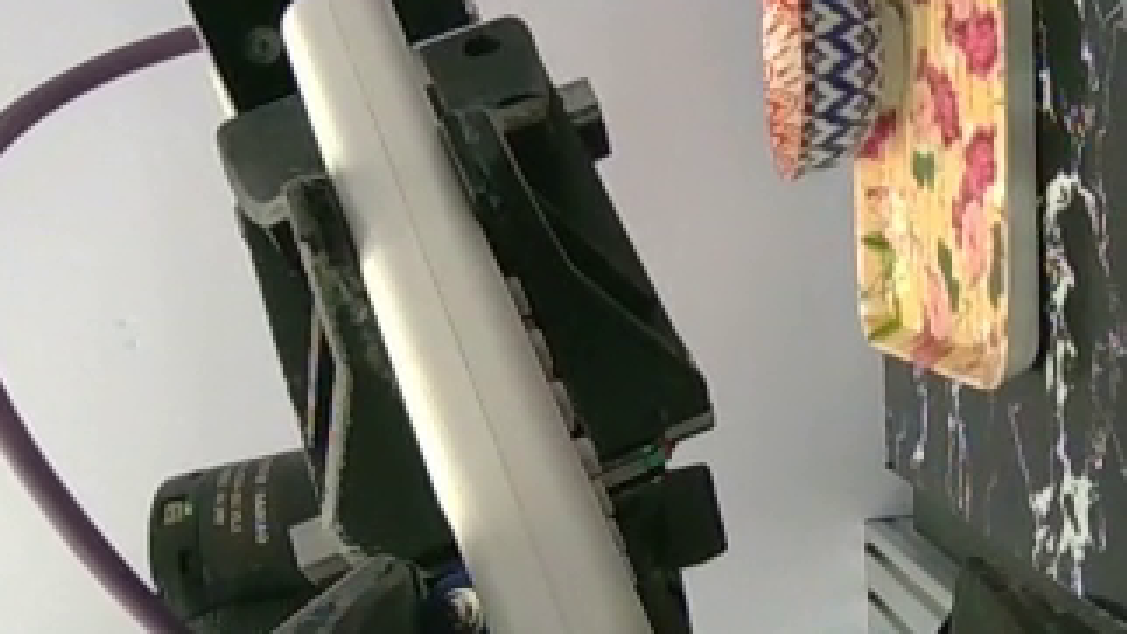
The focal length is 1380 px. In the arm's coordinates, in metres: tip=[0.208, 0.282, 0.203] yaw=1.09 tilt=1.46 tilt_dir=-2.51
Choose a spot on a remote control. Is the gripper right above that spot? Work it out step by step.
Remote control: at (498, 439)
Spot straight below the gripper: right of the image
Gap right in the image ≈ -0.024 m
Gap up in the image ≈ 0.009 m
Image right, in the arm's axes = (cos(yaw), sin(yaw)) = (cos(1.09), sin(1.09)) = (0.462, 0.887)
Image up, in the arm's axes = (-sin(yaw), cos(yaw)) = (-0.887, 0.462)
Move = gap right · image right + gap up · image up = -0.024 · (0.462, 0.887) + 0.009 · (-0.887, 0.462) = (-0.019, -0.017) m
Goal = tip + move = (0.208, 0.282) + (-0.019, -0.017) = (0.189, 0.265) m
Distance to move = √((-0.019)² + (-0.017)²) = 0.025 m
Lined up (within 0.02 m)? 0.025 ≥ 0.02, so no
